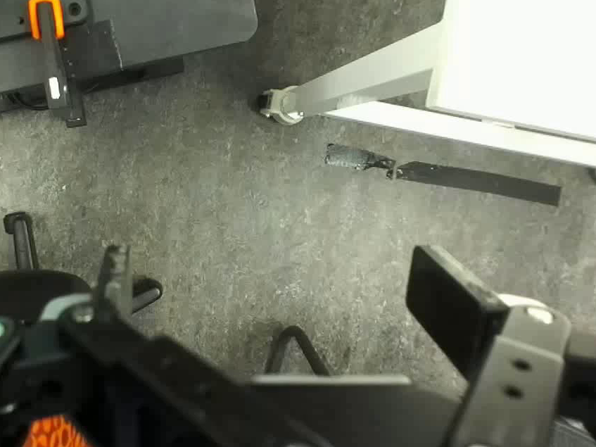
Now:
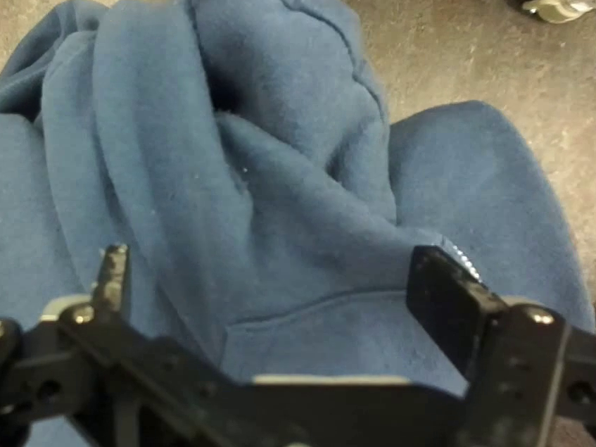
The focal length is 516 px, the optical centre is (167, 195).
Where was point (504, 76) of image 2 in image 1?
[255, 167]
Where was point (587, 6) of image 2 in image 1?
[298, 115]
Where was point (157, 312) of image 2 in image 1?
out of view
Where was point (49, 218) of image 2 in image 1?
out of view
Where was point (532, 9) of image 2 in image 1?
[267, 114]
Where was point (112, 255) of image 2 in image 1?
on the gripper
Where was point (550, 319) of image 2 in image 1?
on the gripper
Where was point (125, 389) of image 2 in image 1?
on the gripper
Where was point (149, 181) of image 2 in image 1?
out of view
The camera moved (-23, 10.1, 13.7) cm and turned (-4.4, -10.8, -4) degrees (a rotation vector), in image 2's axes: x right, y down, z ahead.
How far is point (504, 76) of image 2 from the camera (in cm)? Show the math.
In image 1: (255, 167)
Lens distortion: small
With the camera's turn undone = (255, 167) rotated by (4.4, 10.8, 4) degrees = (364, 135)
Disparity in x = 364 - 504 = -140 px
Pixels from centre = 364 - 167 = 197 px
Depth = (focal length × move right - pixels from centre × move ahead) / disparity = (516 × (-23) - 197 × 13.7) / (-140) = (-11868 - 2698.9) / (-140) = -14566.9 / (-140) = 104.0 cm
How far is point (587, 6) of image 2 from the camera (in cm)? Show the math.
In image 1: (298, 115)
Lens distortion: small
With the camera's turn undone = (298, 115) rotated by (4.4, 10.8, 4) degrees = (418, 80)
Disparity in x = 418 - 587 = -169 px
Pixels from centre = 418 - 167 = 251 px
Depth = (focal length × move right - pixels from centre × move ahead) / disparity = (516 × (-23) - 251 × 13.7) / (-169) = (-11868 - 3438.7) / (-169) = -15306.7 / (-169) = 90.6 cm
